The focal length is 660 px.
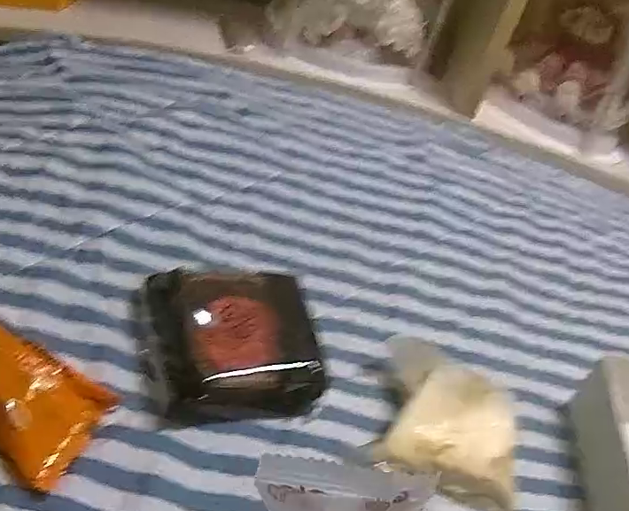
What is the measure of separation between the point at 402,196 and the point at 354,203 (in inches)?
1.83

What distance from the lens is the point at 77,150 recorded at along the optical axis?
416mm

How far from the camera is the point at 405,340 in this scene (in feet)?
1.13

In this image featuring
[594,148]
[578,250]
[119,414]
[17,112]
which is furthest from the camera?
[594,148]

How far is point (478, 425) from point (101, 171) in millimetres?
273

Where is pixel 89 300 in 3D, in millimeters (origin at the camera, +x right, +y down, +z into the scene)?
(-113, 19, 322)

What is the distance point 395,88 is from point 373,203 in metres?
0.22

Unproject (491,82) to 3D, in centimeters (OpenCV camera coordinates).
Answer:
(19.2, -20.0, 70.9)

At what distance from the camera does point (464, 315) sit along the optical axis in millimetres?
416

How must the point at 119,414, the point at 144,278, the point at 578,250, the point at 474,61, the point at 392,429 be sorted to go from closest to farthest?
the point at 119,414, the point at 392,429, the point at 144,278, the point at 578,250, the point at 474,61

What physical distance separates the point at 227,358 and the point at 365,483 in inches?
6.30

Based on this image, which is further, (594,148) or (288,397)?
(594,148)

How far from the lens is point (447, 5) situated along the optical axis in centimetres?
62.9

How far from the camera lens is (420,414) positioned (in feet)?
1.01

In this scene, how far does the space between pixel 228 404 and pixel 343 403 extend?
0.217 feet

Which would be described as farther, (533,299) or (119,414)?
(533,299)

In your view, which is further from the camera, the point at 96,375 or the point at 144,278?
the point at 144,278

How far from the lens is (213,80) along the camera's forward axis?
1.825 feet

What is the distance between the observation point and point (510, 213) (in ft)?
1.75

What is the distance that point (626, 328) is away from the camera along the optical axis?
1.531 feet

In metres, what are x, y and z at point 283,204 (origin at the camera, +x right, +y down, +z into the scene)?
(-0.020, -0.035, 0.445)

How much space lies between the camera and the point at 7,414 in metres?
0.24

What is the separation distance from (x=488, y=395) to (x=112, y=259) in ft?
0.69
